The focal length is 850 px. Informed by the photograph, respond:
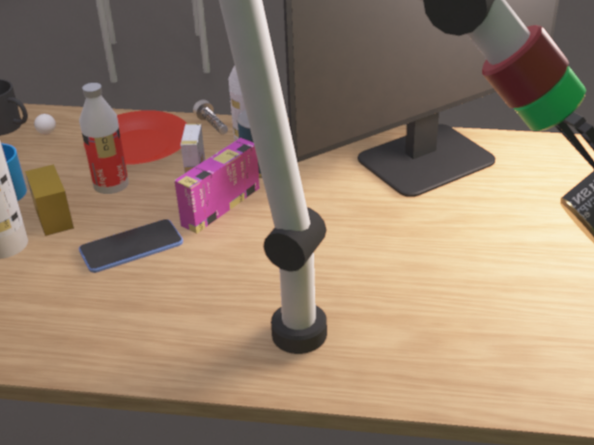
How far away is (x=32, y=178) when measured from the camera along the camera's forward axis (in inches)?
56.28

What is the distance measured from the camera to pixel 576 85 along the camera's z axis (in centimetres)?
79.9

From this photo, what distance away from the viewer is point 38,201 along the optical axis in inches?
54.54

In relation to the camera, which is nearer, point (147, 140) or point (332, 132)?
point (332, 132)

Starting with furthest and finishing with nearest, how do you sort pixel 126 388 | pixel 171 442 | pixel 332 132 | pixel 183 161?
pixel 171 442
pixel 183 161
pixel 332 132
pixel 126 388

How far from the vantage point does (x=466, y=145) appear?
1598mm

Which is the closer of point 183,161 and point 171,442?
point 183,161

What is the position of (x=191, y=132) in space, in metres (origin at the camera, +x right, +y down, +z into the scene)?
(-0.187, -0.160, 1.516)

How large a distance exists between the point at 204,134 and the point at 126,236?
35.1 centimetres

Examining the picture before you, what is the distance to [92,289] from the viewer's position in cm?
131.4

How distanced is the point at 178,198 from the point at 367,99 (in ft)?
1.16

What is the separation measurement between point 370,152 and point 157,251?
1.490 feet

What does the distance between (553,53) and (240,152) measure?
739 millimetres

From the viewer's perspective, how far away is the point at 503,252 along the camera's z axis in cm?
135.1

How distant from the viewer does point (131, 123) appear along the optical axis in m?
1.70

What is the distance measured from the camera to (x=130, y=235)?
140.8cm

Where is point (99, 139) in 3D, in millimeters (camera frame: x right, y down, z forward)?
(-335, -141, 1454)
